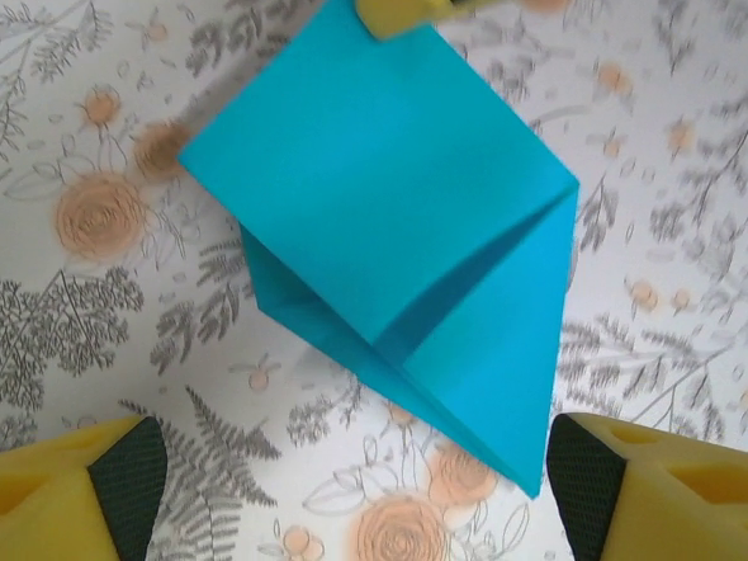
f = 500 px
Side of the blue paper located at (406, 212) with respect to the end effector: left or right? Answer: right
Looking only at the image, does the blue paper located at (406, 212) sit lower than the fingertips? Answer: no
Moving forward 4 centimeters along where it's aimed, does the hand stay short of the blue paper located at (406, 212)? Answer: yes
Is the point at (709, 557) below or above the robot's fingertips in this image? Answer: below
